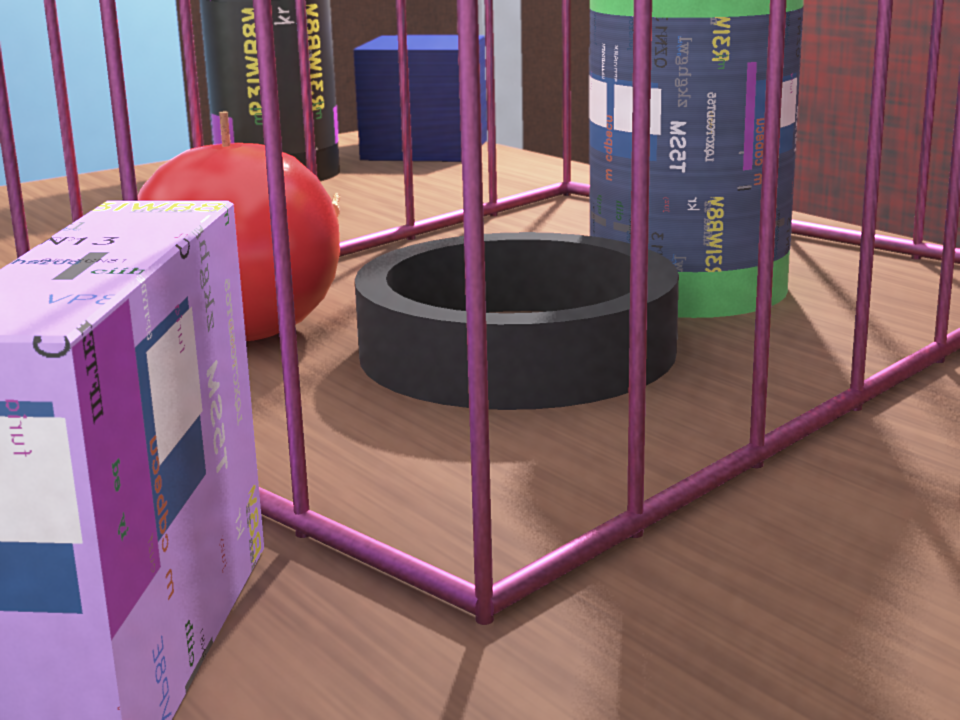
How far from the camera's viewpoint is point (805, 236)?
518 mm

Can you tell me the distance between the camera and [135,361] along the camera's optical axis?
0.21 meters

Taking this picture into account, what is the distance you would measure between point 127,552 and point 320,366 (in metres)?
0.19

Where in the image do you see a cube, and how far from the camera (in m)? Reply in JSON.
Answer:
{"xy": [425, 95], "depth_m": 0.657}

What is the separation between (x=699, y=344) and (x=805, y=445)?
0.254 ft

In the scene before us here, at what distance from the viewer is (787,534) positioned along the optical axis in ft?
0.95

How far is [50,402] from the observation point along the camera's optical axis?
19.1 centimetres

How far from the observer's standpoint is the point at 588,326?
356 mm

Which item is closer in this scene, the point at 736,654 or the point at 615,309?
the point at 736,654

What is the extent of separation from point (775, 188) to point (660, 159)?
11.8cm

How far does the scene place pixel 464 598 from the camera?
259 millimetres

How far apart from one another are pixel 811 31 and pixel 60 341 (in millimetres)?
659

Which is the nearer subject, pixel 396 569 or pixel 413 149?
pixel 396 569

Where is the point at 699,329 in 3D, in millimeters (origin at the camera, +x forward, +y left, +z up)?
(419, -68, 9)

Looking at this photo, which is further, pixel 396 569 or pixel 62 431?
pixel 396 569

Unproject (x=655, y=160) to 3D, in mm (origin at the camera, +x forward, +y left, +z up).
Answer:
(416, -54, 61)

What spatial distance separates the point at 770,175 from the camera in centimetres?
29.8

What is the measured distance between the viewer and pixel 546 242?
431mm
